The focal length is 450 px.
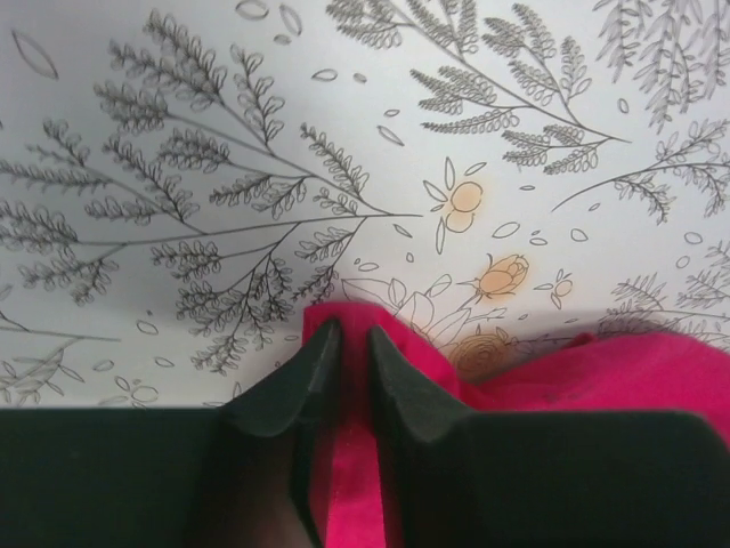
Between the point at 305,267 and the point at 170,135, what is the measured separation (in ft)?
0.17

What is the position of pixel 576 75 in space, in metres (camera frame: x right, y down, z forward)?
(0.063, -0.058, 0.127)

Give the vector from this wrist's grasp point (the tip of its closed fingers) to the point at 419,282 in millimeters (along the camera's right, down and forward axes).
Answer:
(23, -16, 6)

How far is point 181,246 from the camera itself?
0.414ft

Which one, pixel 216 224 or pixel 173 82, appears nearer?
pixel 173 82

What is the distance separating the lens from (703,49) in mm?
132

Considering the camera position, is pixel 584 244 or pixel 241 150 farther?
pixel 584 244

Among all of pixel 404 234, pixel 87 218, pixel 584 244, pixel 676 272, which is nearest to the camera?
pixel 87 218

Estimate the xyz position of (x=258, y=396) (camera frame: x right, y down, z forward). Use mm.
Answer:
(-19, 23, 86)

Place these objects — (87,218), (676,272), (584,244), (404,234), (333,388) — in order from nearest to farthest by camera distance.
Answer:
(333,388) < (87,218) < (404,234) < (584,244) < (676,272)

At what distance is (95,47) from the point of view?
0.10 meters

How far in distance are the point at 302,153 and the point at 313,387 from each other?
63 millimetres

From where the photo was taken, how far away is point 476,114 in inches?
4.96

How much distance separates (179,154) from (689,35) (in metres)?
0.15

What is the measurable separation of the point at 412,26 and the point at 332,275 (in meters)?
0.07

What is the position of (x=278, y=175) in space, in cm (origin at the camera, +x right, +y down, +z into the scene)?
(-2.1, -2.8, 12.2)

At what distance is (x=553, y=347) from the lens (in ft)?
0.64

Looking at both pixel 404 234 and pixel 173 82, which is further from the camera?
pixel 404 234

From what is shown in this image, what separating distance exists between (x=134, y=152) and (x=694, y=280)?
22.1 cm

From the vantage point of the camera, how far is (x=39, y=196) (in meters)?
0.11

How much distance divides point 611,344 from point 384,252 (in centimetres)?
10.9

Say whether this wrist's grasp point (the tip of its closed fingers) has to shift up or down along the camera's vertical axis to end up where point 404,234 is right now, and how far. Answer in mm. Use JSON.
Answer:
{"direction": "up", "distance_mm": 32}

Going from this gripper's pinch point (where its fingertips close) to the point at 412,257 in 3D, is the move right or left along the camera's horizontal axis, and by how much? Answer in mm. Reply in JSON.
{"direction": "right", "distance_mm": 20}

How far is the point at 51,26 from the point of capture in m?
0.09

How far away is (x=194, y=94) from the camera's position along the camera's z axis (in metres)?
0.11

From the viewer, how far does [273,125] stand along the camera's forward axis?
0.11 metres

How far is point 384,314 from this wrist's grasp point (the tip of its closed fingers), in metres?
0.01
